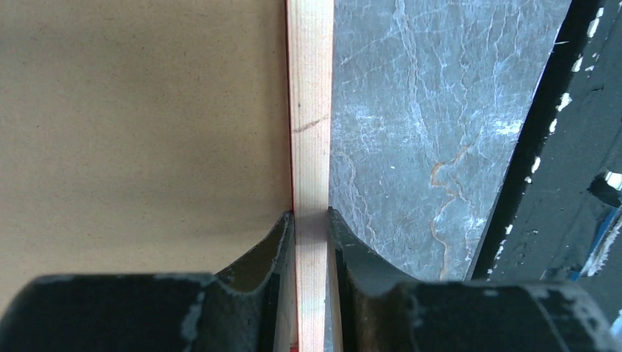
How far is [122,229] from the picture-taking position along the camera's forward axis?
147mm

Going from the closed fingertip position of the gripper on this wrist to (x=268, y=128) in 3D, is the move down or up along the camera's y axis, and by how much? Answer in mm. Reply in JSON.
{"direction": "up", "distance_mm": 39}

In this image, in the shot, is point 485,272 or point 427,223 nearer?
point 427,223

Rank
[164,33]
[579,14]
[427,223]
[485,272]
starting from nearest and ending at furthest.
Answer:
[164,33] < [579,14] < [427,223] < [485,272]

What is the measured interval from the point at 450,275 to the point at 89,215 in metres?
0.199

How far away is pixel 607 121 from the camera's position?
15.7 centimetres

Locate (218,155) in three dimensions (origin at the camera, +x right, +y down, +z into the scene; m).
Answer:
(-0.041, -0.010, 0.135)

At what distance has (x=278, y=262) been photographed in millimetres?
86

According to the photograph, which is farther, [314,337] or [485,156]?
[314,337]

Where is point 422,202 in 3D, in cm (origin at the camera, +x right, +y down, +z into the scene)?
(5.7, 1.3, 16.9)

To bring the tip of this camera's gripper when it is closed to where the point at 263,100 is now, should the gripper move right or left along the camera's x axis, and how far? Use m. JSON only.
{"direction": "left", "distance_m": 0.019}

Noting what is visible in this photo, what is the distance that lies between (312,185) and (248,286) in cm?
7.4

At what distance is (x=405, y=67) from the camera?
0.135 meters

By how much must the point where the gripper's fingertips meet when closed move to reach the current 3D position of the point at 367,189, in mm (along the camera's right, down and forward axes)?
(28, -12, 12)

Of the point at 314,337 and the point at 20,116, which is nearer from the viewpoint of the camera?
the point at 20,116

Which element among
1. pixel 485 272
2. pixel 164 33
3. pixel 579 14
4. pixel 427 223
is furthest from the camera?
pixel 485 272

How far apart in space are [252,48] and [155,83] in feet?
0.128

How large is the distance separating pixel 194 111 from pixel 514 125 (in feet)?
0.486

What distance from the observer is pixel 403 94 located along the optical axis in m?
0.141

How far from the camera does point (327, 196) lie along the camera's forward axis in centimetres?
14.1

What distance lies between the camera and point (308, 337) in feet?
0.622

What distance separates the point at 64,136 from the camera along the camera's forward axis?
0.124 m

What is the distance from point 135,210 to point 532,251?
224mm

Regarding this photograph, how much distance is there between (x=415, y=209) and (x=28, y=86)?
0.175 m

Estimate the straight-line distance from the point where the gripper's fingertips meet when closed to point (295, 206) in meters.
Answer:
0.012

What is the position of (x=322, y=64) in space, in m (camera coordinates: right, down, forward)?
(0.002, -0.043, 0.120)

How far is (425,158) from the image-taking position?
0.157 metres
